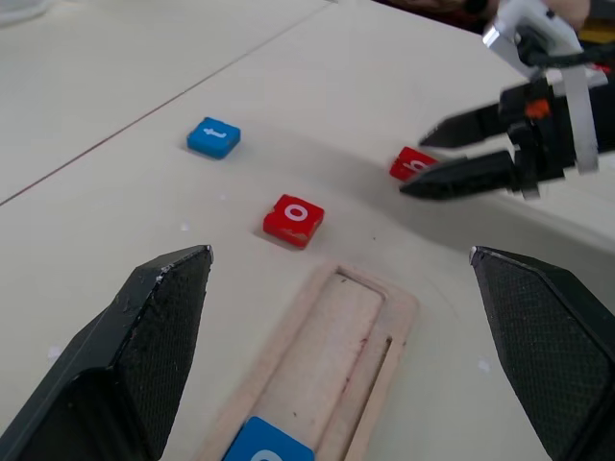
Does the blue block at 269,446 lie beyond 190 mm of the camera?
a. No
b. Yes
a
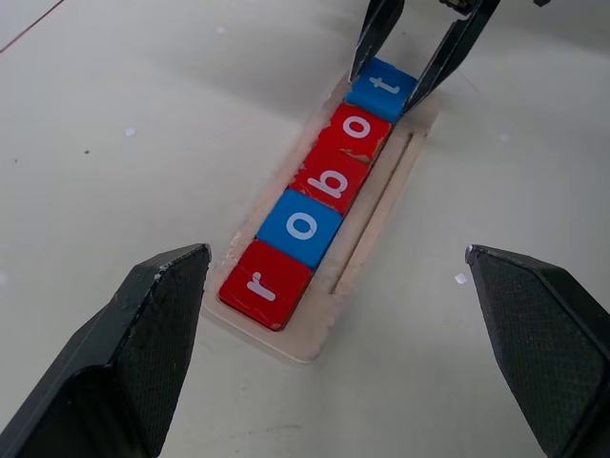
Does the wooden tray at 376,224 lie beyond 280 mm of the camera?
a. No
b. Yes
a
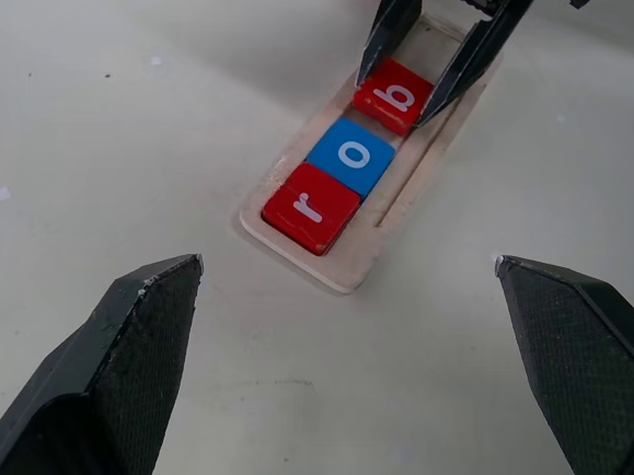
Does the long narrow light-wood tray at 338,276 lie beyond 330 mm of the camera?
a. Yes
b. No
b
